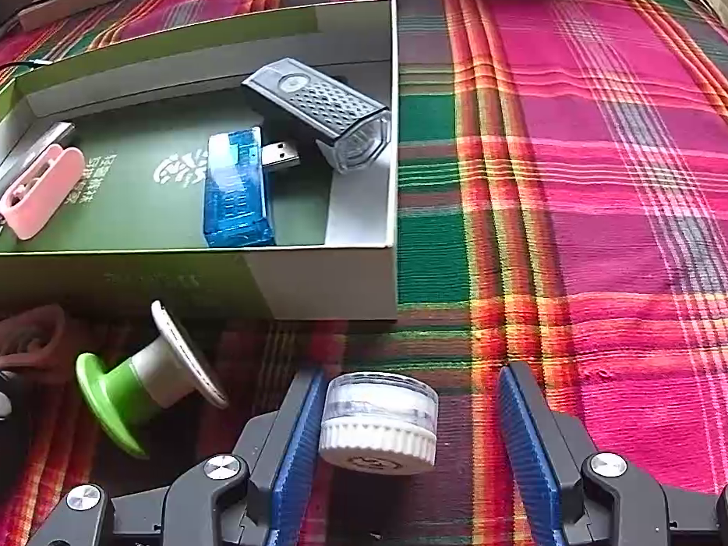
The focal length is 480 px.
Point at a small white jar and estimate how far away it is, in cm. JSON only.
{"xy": [379, 422], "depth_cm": 9.9}
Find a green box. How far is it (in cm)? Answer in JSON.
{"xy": [164, 278], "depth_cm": 12.2}
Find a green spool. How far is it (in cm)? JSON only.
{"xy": [144, 375], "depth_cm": 10.6}
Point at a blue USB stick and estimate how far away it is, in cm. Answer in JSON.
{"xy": [238, 192], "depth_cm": 15.3}
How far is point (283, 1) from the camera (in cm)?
29.0
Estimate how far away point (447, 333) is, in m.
0.138
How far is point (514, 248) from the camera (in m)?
0.154
